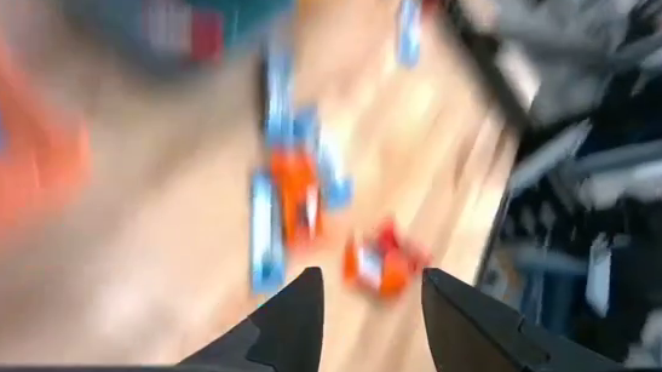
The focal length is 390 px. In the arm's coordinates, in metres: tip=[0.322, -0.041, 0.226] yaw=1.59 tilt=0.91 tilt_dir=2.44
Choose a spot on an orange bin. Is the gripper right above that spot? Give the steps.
Orange bin: at (11, 183)
Spot straight below the gripper: (145, 312)
Gap right in the image ≈ -0.089 m
Gap up in the image ≈ 0.075 m
Image right, in the arm's axes = (cos(yaw), sin(yaw)) = (cos(1.59), sin(1.59)) = (-0.019, 1.000)
Image up, in the arm's axes = (-sin(yaw), cos(yaw)) = (-1.000, -0.019)
Move = gap right × image right + gap up × image up = -0.089 × (-0.019, 1.000) + 0.075 × (-1.000, -0.019) = (-0.073, -0.090) m
Goal = tip + move = (0.322, -0.041) + (-0.073, -0.090) = (0.249, -0.131) m
Length of the move = √((-0.073)² + (-0.090)²) = 0.116 m
Lined up (within 0.02 m)? 0.116 ≥ 0.02, so no
